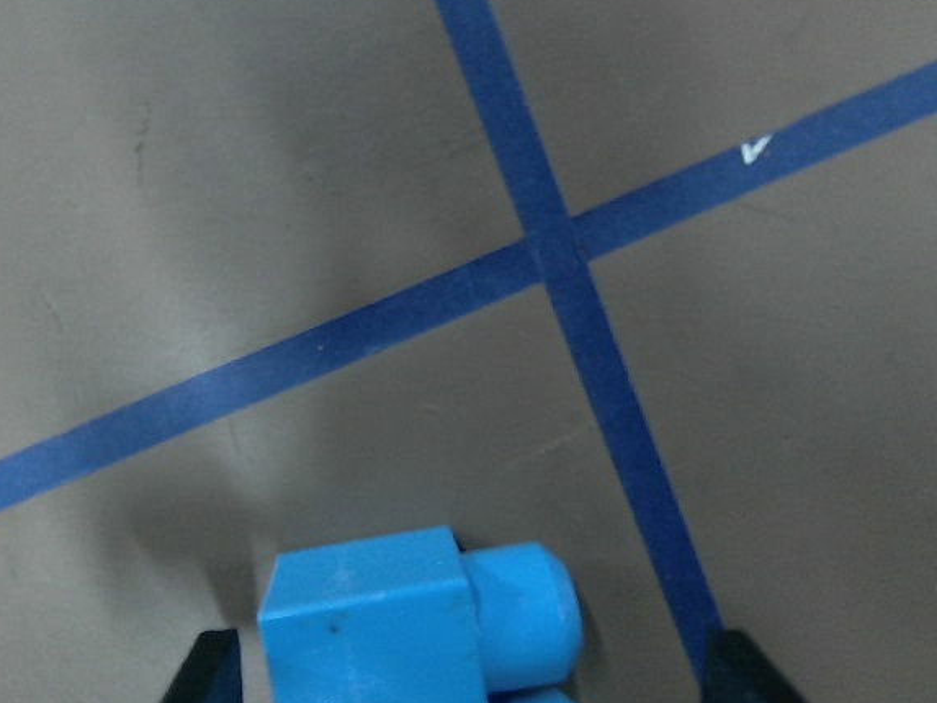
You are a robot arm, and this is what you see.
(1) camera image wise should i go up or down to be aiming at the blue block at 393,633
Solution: Up
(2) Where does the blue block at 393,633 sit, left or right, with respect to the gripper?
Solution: Left
